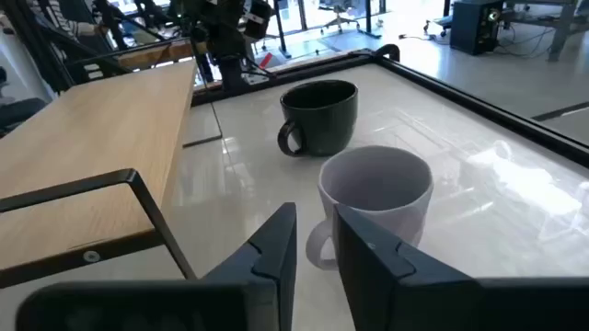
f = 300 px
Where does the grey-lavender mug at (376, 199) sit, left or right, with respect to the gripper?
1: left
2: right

2: right

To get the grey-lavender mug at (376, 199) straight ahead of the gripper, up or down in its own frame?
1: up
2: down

2: down

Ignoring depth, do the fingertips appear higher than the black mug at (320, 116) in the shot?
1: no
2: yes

1: no

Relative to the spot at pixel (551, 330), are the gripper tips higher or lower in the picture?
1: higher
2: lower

1: higher

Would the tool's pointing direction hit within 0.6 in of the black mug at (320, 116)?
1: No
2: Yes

1: No

